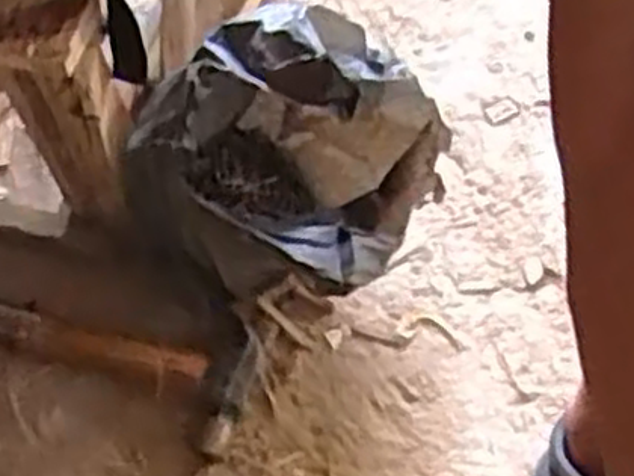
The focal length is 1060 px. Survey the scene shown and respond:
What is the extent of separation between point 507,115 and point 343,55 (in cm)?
22.1

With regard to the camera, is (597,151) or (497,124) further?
(497,124)

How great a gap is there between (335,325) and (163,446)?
5.10 inches

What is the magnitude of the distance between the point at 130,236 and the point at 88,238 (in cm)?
2.9

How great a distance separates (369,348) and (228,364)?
0.09m

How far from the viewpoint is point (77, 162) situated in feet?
2.07

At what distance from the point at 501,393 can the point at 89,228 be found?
0.922ft

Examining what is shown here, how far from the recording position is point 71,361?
675 mm

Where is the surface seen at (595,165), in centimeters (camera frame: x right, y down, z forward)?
(7.4, -2.0, 28.4)

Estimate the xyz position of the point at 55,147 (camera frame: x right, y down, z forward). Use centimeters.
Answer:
(-15.5, -5.4, 61.8)

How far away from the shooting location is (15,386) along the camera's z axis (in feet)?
2.19

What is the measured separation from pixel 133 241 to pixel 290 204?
10.7cm

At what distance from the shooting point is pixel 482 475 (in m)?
0.63

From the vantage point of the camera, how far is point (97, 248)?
68.7 centimetres

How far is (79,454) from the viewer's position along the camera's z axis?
0.65 m

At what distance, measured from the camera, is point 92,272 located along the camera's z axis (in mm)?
685

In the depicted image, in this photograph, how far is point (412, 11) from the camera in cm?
78.8

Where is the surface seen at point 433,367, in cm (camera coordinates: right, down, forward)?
(7.2, 7.9, 66.3)

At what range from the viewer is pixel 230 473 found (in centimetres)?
64.1
